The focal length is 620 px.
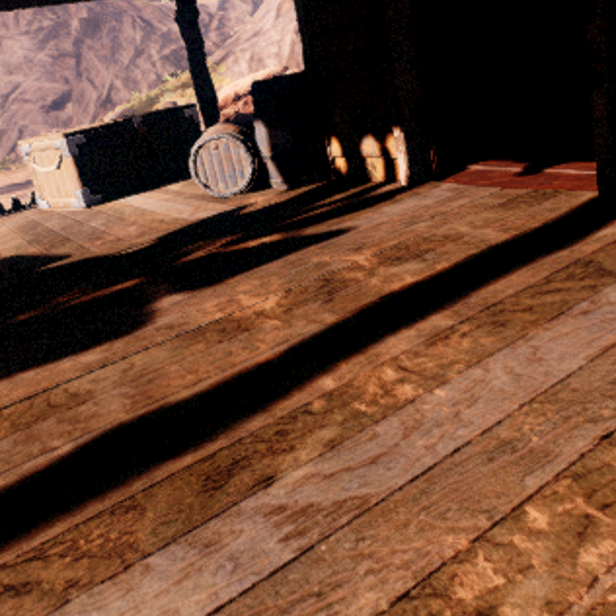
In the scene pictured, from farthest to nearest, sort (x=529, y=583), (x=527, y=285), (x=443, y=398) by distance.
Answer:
(x=527, y=285), (x=443, y=398), (x=529, y=583)

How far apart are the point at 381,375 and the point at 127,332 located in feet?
4.75

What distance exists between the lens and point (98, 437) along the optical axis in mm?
2139

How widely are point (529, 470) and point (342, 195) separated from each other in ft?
11.8

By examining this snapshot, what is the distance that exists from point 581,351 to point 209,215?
3.74 meters

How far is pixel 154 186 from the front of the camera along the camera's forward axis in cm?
757

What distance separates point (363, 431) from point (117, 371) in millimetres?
1202

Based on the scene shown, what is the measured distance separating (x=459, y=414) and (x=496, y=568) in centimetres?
58

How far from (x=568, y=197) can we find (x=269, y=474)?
2.69m

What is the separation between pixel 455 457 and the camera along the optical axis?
1703mm

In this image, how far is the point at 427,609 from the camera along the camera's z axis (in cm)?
128

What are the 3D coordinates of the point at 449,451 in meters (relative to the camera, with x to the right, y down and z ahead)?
(0.38, 0.38, 1.73)

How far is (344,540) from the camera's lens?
151 cm

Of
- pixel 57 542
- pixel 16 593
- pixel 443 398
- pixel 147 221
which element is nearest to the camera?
pixel 16 593

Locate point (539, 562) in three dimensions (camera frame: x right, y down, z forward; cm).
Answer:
(47, 51, 133)

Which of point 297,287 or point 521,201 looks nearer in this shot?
point 297,287

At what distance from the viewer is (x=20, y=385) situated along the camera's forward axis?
8.84 feet

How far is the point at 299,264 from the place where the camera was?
3509 millimetres

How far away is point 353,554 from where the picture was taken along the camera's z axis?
1.46m

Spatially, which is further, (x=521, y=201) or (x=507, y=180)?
(x=507, y=180)

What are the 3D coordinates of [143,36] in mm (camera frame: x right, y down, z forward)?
(-10611, -17585, 38435)

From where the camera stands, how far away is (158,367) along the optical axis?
101 inches

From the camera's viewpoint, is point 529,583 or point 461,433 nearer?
point 529,583
